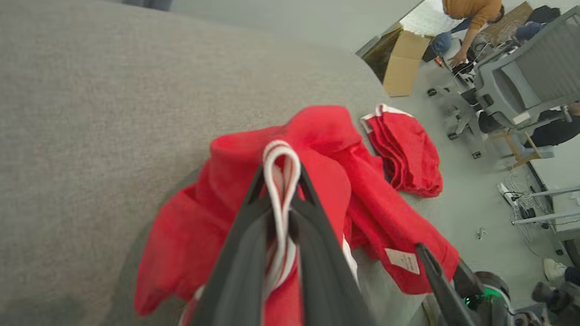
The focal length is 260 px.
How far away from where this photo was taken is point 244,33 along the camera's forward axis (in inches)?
9.96

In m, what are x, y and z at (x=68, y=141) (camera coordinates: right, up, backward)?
(-0.126, 0.012, -0.134)

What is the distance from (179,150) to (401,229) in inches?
7.72

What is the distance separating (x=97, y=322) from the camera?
0.12m

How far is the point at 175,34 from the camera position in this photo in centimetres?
20.1

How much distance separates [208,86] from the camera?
0.20 meters

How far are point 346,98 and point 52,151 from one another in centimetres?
29.8

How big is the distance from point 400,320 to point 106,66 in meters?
0.36

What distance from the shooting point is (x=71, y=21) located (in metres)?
0.15

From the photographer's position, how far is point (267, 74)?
0.25 metres

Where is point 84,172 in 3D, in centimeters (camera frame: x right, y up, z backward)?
(-11.6, -0.6, -13.5)

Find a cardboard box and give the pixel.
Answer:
(403, 62)

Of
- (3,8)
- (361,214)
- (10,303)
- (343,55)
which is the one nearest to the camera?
(10,303)

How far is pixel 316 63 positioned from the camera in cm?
31.5

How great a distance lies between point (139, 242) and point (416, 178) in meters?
0.32

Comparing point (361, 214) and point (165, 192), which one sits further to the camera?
point (361, 214)

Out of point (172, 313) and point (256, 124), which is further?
point (256, 124)

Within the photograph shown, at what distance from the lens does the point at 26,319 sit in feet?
0.35
